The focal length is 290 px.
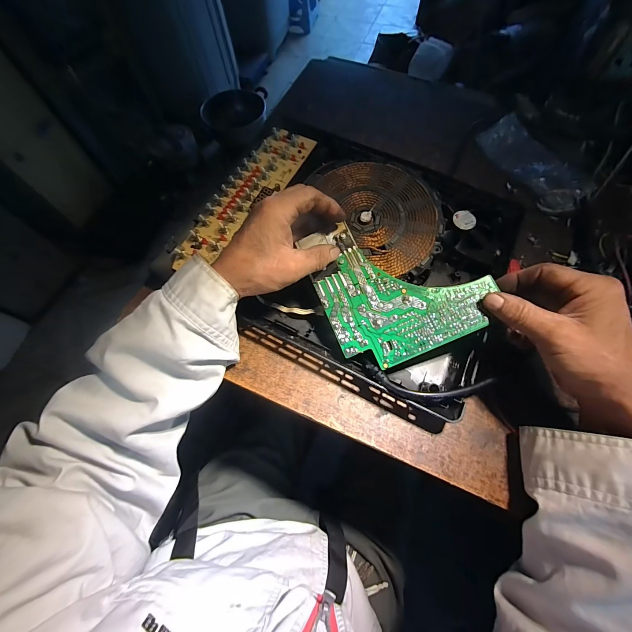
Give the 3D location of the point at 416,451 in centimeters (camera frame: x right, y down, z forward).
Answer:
(10.2, 13.8, 29.8)

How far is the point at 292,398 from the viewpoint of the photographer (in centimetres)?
31.7

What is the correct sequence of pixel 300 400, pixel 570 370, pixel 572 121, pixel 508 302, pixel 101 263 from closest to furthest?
pixel 570 370 < pixel 508 302 < pixel 300 400 < pixel 572 121 < pixel 101 263

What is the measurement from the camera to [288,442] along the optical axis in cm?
58.4

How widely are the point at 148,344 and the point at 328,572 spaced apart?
38.0 centimetres

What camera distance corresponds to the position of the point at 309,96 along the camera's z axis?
0.513 m

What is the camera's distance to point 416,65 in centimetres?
156.0

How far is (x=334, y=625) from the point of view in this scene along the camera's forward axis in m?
0.270

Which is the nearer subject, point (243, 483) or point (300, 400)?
point (300, 400)

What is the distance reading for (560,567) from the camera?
0.242 metres

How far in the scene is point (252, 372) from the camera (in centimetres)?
32.8

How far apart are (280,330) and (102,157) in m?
1.476

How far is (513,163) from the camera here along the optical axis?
445 millimetres

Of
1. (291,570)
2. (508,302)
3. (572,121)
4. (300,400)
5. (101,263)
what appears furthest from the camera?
(101,263)

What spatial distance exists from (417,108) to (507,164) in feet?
0.635

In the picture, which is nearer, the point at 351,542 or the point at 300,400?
the point at 300,400

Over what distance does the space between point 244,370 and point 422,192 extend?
0.992 feet

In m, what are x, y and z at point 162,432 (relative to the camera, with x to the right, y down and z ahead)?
(-0.157, 0.119, 0.302)

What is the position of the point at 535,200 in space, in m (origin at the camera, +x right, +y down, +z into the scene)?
(0.308, -0.162, 0.412)

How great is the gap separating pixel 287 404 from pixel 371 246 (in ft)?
0.677

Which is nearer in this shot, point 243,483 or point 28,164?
point 243,483

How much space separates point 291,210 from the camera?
0.889 ft

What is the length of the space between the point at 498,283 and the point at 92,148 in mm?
1596
